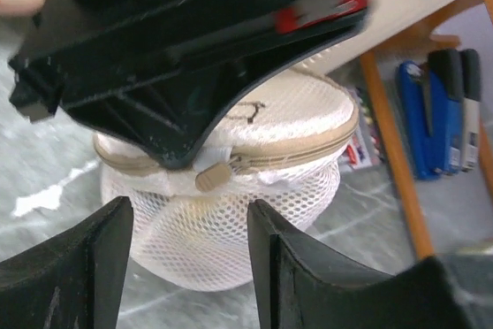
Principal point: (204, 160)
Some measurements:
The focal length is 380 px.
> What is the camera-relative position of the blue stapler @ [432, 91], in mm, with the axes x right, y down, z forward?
[265, -79, 441]
